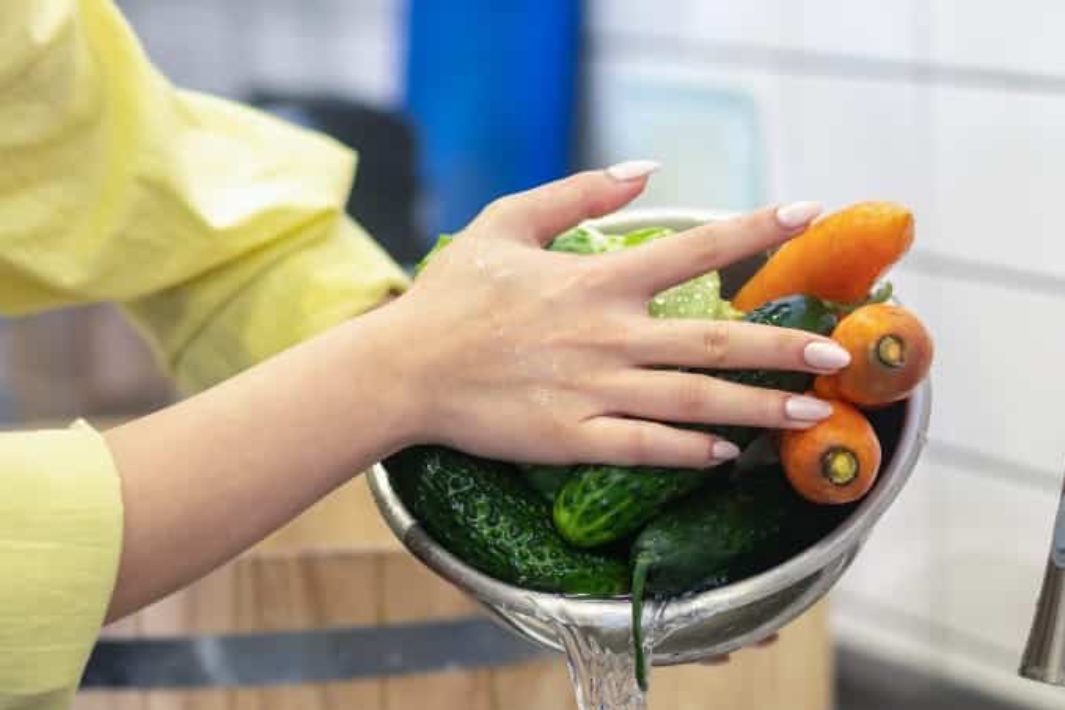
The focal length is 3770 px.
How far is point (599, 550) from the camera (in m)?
1.608
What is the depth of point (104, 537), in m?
1.539
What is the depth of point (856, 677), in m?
2.406
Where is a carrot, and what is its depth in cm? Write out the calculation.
Pixel: (834, 256)
Edge pixels: (731, 302), (913, 220)
Apparent span = √((913 - 731)² + (302 - 220)²) = 200 px
Physical span ≈ 8.4 cm
Depth = focal length · physical span / apparent span = 3770 · 8.4 / 200 = 158.3 cm
